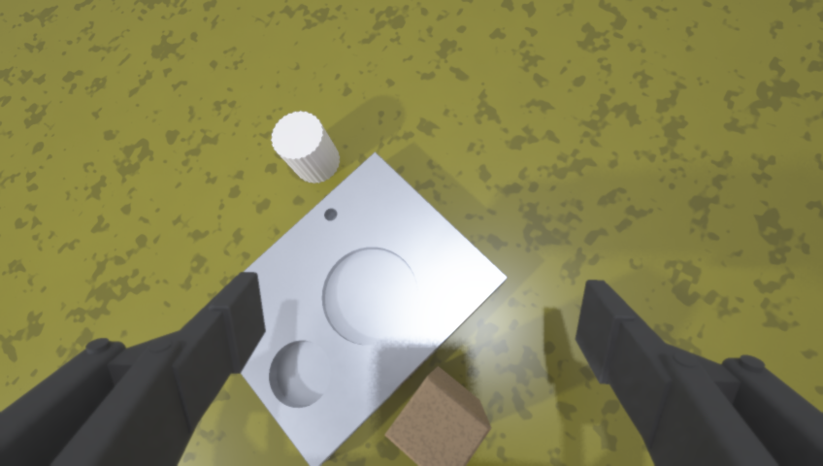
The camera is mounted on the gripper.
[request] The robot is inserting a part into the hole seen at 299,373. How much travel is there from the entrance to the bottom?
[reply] 0.009 metres
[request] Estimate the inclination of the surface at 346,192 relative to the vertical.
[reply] 90 degrees
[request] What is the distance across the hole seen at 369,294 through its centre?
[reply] 0.045 metres
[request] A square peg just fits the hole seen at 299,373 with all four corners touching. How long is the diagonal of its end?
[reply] 0.029 metres
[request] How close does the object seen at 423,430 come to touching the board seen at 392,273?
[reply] 0.005 metres
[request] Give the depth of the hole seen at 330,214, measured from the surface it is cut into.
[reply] 0.012 metres
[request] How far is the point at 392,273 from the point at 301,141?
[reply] 0.077 metres
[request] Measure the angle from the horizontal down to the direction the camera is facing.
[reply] 73 degrees
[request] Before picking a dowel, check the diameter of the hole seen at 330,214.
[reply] 0.007 metres
